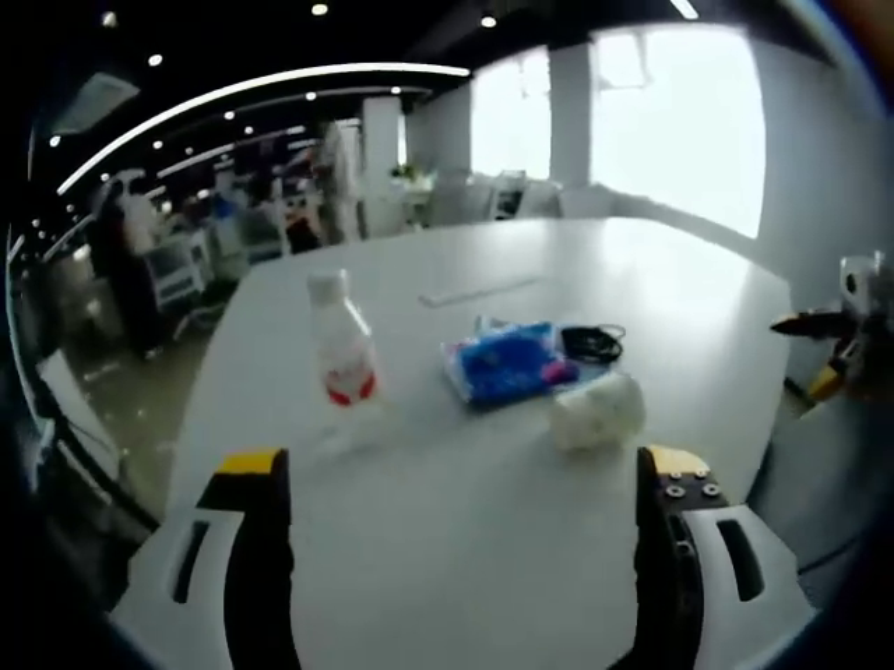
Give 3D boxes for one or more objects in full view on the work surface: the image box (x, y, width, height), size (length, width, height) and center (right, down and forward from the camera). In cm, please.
1. white paper roll: [550, 373, 95, 78]; [8.9, 5.4, 6.3]; [14.5, 8.9, 25.6] cm

